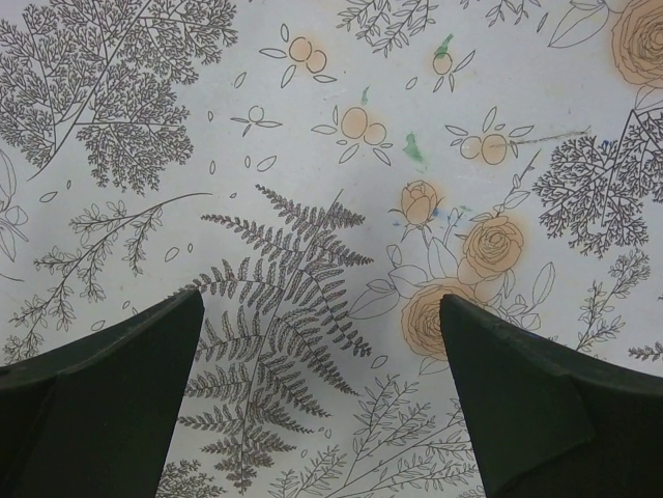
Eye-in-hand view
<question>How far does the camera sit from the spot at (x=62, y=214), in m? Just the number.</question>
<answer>0.180</answer>
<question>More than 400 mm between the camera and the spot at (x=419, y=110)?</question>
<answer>No.</answer>
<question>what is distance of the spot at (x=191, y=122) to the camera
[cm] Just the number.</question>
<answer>17.2</answer>
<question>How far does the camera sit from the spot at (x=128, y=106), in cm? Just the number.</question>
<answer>17.0</answer>
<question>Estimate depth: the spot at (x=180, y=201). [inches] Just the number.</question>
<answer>7.0</answer>
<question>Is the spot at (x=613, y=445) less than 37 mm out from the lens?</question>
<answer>No.</answer>
